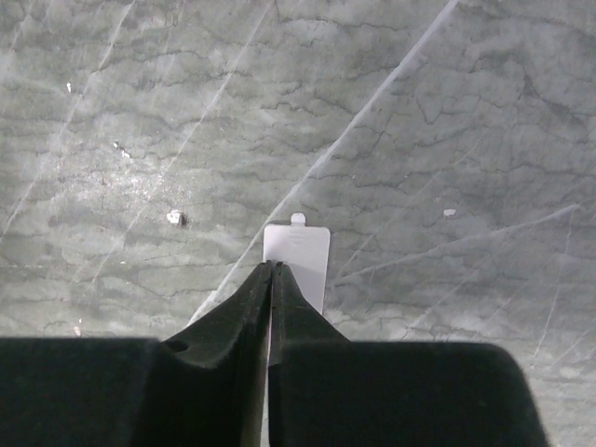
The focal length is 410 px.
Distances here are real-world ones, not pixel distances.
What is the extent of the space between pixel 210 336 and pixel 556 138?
0.427ft

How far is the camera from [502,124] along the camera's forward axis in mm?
135

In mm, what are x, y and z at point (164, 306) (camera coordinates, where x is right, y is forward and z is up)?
(-53, 160, -33)

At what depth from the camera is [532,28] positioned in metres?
0.124

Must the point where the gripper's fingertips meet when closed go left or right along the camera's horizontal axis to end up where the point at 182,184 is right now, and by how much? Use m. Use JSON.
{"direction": "left", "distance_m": 0.030}

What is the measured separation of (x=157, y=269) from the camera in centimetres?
15.3

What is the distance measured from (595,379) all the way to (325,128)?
0.551 ft

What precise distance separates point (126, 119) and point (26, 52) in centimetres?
3.5

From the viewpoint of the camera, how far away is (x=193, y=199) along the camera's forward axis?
0.142 metres

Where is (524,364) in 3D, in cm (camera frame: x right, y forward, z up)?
(9.9, 17.8, -6.2)

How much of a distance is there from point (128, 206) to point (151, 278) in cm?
3.0

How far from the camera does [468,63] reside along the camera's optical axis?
0.417ft

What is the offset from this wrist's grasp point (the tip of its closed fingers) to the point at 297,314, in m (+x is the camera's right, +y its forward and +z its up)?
(0.010, -0.054, -0.003)

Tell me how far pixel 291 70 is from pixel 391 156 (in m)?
0.044

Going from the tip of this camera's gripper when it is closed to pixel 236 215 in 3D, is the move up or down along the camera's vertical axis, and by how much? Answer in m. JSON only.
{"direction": "up", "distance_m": 0.021}

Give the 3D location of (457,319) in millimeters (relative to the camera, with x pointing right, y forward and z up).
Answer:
(65, 167, -39)

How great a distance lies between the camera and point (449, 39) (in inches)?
4.88

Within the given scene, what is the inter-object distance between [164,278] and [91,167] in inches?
1.92

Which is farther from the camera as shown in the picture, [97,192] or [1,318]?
[1,318]

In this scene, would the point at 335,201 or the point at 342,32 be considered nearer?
the point at 342,32

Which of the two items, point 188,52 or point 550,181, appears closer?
point 188,52

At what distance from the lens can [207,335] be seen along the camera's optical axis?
0.081 metres

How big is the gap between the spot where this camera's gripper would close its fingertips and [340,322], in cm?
3.9

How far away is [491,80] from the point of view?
5.10 inches

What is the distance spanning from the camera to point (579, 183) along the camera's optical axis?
0.145 meters
